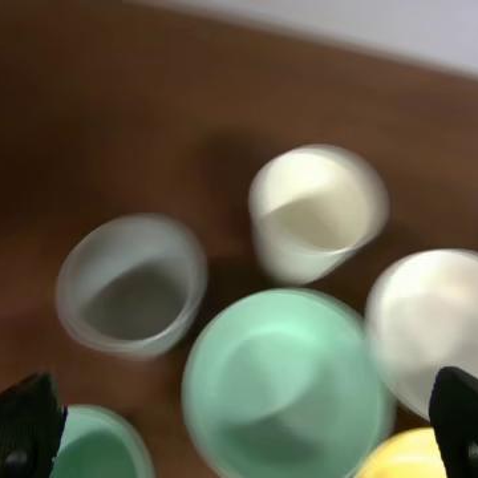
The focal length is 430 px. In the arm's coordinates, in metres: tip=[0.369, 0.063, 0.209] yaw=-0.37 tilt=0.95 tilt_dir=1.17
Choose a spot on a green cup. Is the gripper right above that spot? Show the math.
Green cup: at (286, 402)
Where the gripper would land: (233, 444)
Offset right in the image ≈ 0.035 m
Offset up in the image ≈ 0.028 m
Image right, in the arm's axes = (cos(yaw), sin(yaw)) = (cos(-0.37), sin(-0.37)) = (0.932, -0.362)
Image up, in the arm's axes = (-sin(yaw), cos(yaw)) = (0.362, 0.932)
Move = offset right × image right + offset up × image up = 0.035 × (0.932, -0.362) + 0.028 × (0.362, 0.932) = (0.043, 0.013) m
New position = tip + move = (0.369, 0.063) + (0.043, 0.013) = (0.412, 0.076) m
Distance to move = √(0.043² + 0.013²) = 0.045 m
Lined up (within 0.02 m)? 0.045 ≥ 0.02, so no
